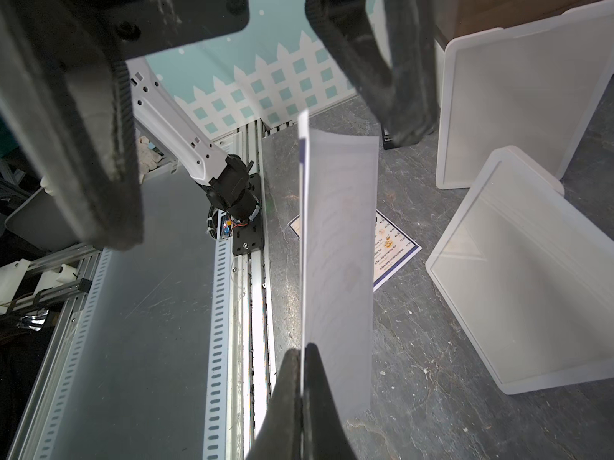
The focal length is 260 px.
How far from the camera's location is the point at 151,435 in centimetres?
43.0

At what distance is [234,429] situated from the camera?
1.299ft

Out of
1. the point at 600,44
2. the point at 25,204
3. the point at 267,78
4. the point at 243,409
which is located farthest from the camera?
the point at 25,204

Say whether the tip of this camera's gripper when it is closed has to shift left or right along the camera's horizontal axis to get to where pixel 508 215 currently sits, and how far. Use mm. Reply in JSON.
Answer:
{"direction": "right", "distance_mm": 192}

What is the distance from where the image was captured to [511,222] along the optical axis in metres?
0.250

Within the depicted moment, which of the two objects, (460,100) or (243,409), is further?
(243,409)

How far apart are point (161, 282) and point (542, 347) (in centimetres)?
64.4

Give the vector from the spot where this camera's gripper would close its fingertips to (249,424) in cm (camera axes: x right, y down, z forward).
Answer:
(-8.5, 22.6, 29.6)

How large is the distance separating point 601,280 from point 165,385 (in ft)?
1.925

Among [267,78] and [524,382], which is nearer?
[524,382]

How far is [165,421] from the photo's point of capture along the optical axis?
1.423 ft

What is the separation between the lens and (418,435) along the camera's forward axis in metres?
0.328

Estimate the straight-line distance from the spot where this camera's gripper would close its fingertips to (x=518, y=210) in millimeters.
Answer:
247

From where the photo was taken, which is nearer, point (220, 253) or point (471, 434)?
point (471, 434)

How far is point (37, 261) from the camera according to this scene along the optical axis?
29.76 inches

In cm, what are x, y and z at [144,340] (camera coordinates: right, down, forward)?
(-33.2, 21.1, 52.0)

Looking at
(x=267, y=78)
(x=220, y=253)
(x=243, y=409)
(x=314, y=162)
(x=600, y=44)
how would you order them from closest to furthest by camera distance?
(x=314, y=162), (x=600, y=44), (x=243, y=409), (x=220, y=253), (x=267, y=78)

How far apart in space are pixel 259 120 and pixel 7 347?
958mm

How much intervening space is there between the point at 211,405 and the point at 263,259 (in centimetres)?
24.3

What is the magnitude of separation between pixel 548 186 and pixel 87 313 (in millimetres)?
852

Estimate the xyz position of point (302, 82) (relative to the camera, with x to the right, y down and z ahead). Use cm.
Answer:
(-1.3, -37.1, 68.5)

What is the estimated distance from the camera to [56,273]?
2.349ft

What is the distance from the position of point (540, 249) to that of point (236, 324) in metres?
0.437

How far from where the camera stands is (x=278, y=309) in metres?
0.462

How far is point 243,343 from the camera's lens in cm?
45.4

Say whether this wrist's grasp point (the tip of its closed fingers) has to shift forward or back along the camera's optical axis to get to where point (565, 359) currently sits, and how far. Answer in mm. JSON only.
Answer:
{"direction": "forward", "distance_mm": 149}

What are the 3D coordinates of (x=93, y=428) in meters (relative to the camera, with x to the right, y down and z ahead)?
(-0.393, 0.340, 0.468)
